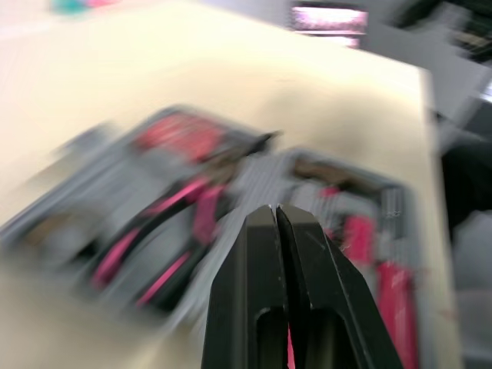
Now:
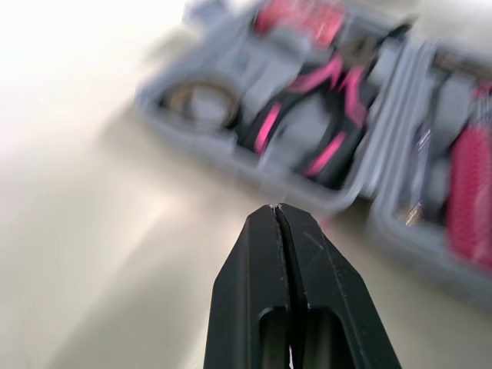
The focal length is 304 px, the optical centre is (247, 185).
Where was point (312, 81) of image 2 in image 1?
[171, 201]
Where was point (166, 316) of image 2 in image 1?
out of view
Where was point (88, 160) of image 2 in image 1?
out of view
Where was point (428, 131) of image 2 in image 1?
hidden
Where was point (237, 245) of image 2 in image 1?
on the gripper
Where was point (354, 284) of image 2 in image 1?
on the gripper
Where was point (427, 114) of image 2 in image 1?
hidden
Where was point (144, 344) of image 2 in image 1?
out of view
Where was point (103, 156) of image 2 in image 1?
out of view
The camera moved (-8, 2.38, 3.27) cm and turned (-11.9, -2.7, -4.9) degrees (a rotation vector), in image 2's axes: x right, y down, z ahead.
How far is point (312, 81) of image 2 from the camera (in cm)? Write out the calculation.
Same point in image 1: (171, 201)
Lens distortion: small
With the camera's turn undone = (171, 201) rotated by (11.9, 2.7, 4.9) degrees = (187, 132)
Parallax in x = 187 - 312 = -125 px
Pixels from centre = 187 - 247 = -60 px
Depth = (focal length · move right - pixels from centre · move ahead) / parallax = (304 · (-8) - (-60) · 3.27) / (-125) = (-2432 - (-196.2)) / (-125) = -2235.8 / (-125) = 17.9 cm
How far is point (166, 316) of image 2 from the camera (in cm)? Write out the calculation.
Same point in image 1: out of view, so can't triangulate
Estimated depth ≈ 10.6 cm
